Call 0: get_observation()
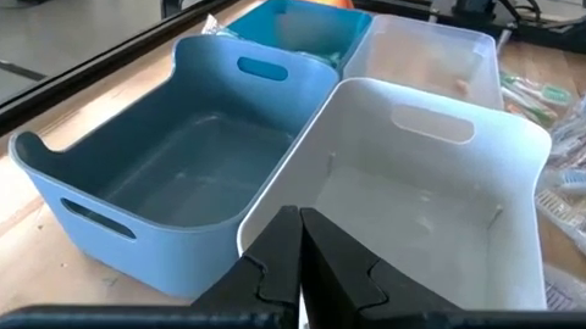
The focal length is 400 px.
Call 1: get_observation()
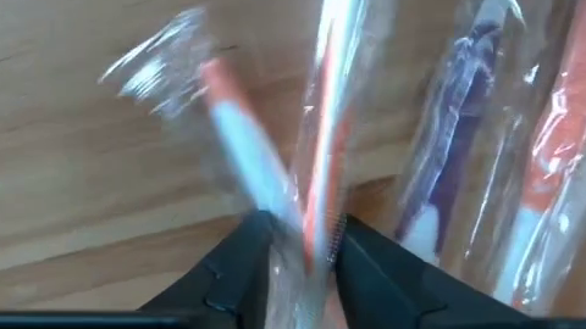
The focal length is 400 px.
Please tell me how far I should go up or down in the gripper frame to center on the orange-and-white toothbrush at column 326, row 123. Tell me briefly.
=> Looks like 31 mm up.
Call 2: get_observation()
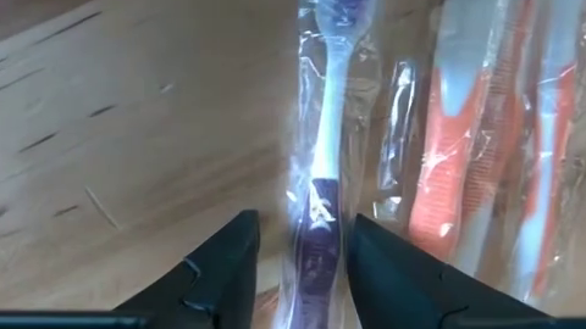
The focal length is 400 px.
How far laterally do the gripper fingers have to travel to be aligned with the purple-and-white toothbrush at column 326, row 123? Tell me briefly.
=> 6 mm to the right or so.
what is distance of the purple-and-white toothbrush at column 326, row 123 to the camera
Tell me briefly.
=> Estimated at 97 mm.
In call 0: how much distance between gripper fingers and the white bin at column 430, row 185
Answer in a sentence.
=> The fingertips are 234 mm from the white bin at column 430, row 185.
